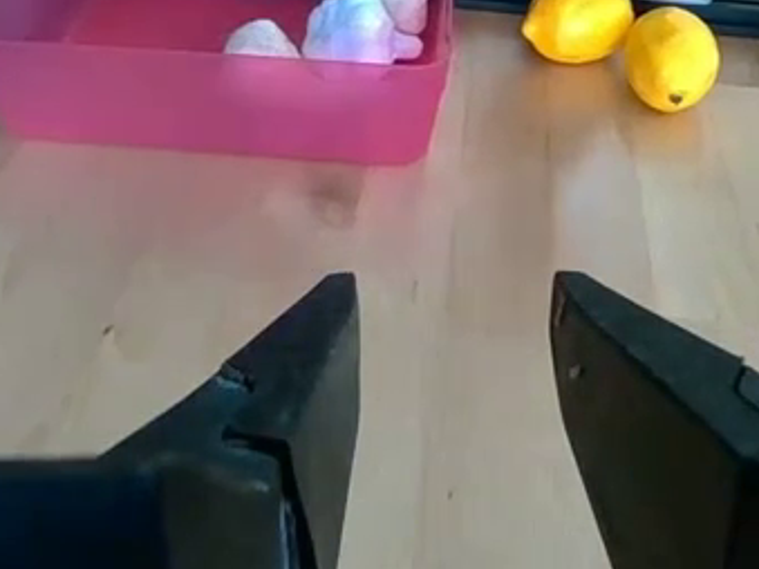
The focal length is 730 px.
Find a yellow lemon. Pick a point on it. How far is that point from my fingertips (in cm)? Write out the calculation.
Where the fingertips would meet: pixel (451, 309), depth ≈ 10.9 cm
Yellow lemon: pixel (578, 12), depth ≈ 43.5 cm
Forward = object depth − fingertip depth = 43.5 − 10.9 = 32.6 cm
Right of the fingertips ≈ 10.8 cm
Down from the fingertips ≈ -12.2 cm
Total distance = √(forward² + right² + down²) = √(32.6² + 10.8² + (-12.2)²) = 36.4 cm
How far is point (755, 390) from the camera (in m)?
0.069
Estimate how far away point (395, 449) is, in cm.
27.0
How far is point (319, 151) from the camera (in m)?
0.381
